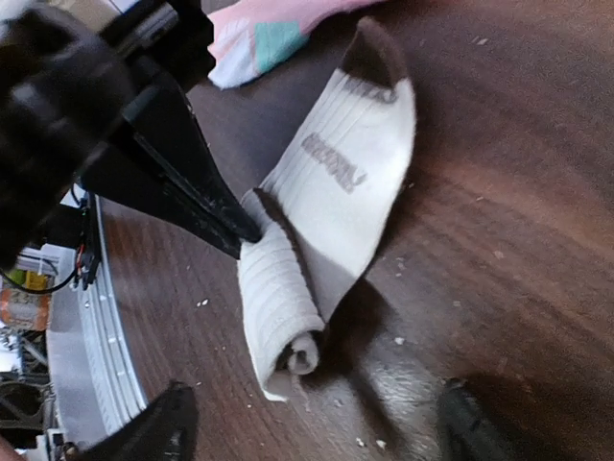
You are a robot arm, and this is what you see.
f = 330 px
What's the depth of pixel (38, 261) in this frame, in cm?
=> 55.3
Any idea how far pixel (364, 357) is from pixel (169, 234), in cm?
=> 17.5
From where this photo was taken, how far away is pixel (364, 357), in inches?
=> 4.5
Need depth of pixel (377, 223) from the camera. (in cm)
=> 11.8
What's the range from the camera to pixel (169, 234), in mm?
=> 228
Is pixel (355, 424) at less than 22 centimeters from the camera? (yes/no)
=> Yes
